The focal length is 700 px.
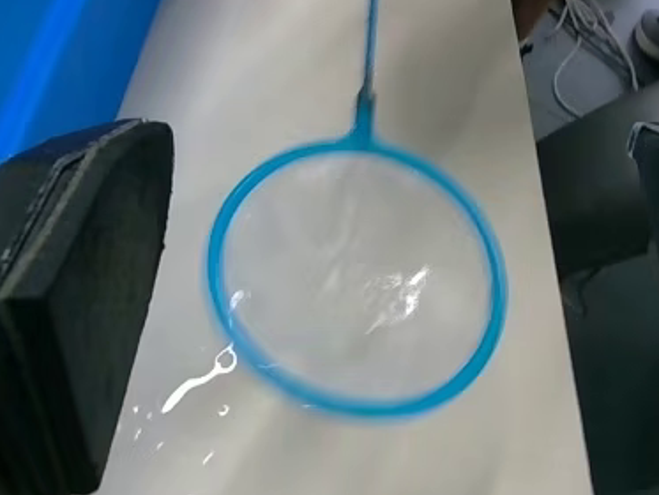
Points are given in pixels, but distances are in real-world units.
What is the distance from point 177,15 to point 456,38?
12.3 centimetres

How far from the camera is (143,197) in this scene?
85 millimetres

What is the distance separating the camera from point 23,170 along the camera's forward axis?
0.07 meters

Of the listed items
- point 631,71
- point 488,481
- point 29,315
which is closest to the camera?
point 29,315

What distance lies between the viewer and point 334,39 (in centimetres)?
29.5

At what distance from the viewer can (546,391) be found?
0.733 feet

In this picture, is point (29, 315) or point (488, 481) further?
point (488, 481)

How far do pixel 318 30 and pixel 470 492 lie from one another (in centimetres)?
19.3

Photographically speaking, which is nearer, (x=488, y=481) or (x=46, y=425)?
(x=46, y=425)

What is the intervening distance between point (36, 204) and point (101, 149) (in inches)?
0.42

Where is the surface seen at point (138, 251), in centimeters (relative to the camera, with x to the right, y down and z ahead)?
(-2.3, 0.0, 8.3)

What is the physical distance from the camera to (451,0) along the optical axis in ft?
1.01

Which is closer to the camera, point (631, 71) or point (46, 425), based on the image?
point (46, 425)

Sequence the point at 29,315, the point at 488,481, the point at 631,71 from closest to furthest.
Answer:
1. the point at 29,315
2. the point at 488,481
3. the point at 631,71

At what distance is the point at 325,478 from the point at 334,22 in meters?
0.19

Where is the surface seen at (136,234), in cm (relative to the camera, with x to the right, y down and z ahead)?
(-2.2, -0.2, 8.2)

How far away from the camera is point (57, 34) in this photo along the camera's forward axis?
0.19 meters

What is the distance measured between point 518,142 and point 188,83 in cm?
13.6

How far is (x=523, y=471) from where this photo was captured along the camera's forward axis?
216 millimetres

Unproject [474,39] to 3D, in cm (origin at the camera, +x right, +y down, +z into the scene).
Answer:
(6.4, -9.3, 30.0)

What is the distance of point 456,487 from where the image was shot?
0.701ft

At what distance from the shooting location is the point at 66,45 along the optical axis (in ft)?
0.62
